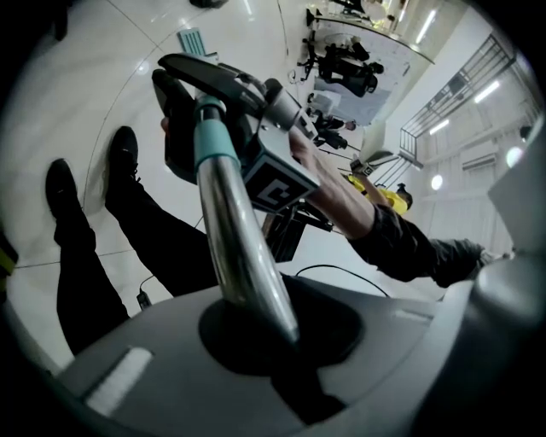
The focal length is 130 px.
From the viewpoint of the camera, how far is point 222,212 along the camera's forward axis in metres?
0.072

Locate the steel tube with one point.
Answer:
[239,230]

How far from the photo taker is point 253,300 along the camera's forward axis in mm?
62
